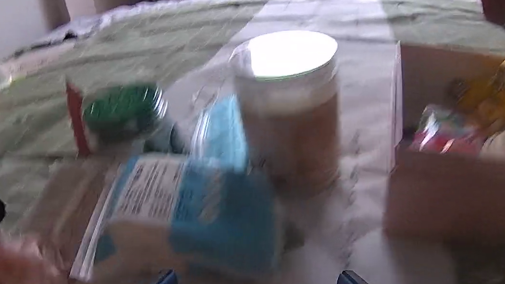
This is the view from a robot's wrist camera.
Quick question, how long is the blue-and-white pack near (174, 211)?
9.9 cm
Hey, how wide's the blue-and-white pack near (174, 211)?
6.2 cm
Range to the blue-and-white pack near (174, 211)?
18.5 cm
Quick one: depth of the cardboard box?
18.4 cm
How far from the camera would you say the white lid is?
22.4 cm
